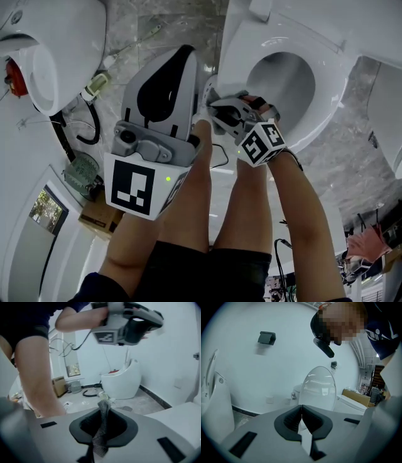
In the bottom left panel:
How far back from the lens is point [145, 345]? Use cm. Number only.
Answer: 59.5
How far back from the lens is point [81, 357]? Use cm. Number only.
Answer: 165.5
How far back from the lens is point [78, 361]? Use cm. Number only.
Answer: 172.4
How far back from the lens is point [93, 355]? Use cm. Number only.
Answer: 155.1
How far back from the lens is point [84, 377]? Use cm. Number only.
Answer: 182.7
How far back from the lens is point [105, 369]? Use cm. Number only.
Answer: 158.7
